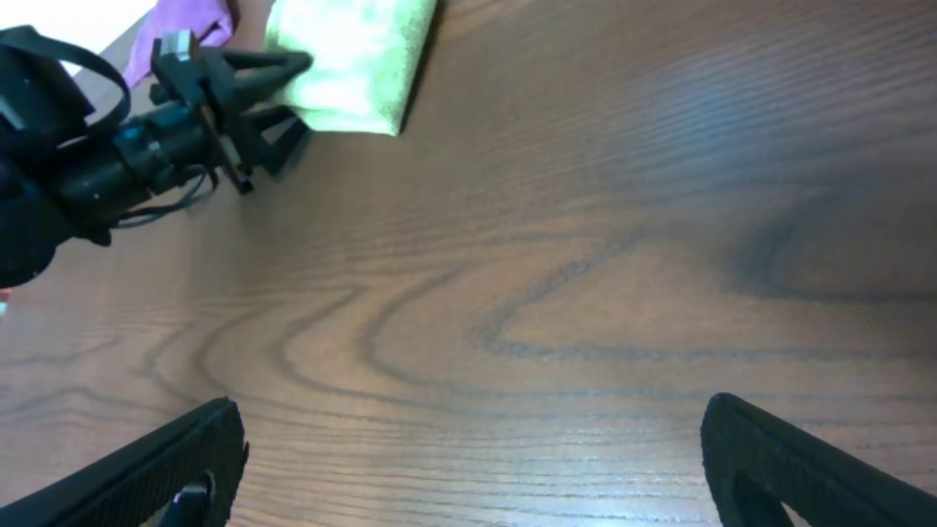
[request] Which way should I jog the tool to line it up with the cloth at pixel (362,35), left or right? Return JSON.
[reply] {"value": "left"}
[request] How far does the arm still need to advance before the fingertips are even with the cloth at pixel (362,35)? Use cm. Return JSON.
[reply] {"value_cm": 31.7}
